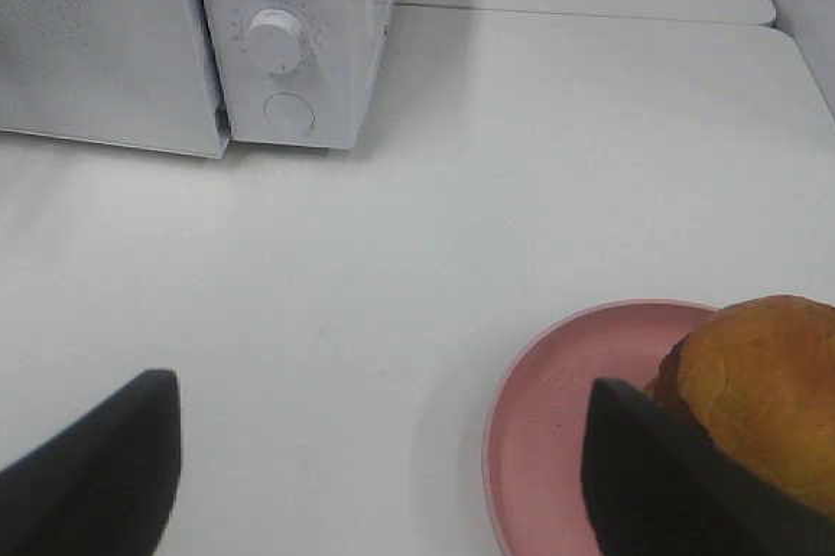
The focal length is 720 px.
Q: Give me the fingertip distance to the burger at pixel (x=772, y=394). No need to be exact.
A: 19 cm
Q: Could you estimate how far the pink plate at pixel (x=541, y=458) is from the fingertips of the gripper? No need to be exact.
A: 26 cm
